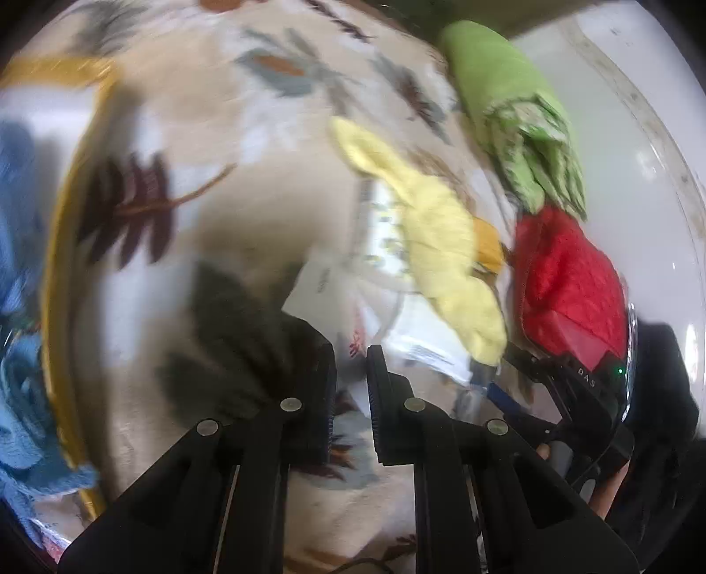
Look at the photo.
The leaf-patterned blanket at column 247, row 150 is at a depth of 14.1 centimetres.
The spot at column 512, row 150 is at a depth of 27.3 centimetres.
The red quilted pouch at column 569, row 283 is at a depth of 29.2 centimetres.
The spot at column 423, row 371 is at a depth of 20.3 centimetres.
